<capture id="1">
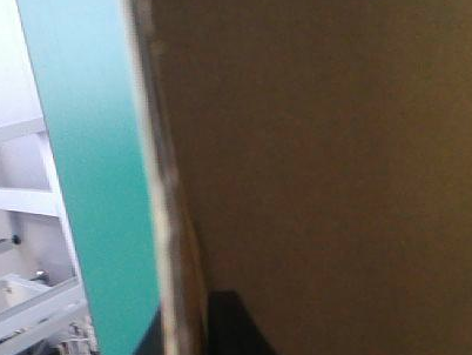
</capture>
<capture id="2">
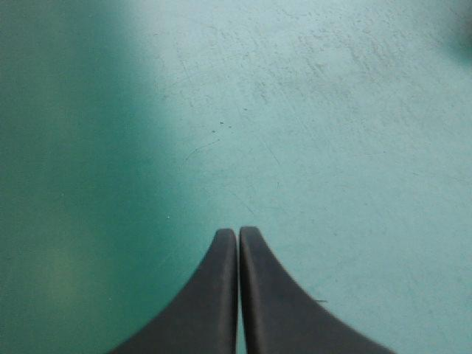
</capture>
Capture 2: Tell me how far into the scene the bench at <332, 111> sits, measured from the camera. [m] 0.359 m.
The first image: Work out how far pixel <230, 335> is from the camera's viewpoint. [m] 0.096 m.
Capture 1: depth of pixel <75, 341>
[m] 2.131 m.
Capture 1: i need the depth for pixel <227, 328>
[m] 0.099 m.
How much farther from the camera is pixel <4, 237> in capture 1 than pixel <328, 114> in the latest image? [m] 1.983 m.
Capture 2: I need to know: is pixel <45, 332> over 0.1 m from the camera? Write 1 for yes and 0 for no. 1
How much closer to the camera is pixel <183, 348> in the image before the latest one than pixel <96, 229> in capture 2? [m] 0.203 m.
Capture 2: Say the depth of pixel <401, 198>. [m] 0.288 m.
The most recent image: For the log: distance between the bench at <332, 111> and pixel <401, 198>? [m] 0.111 m.
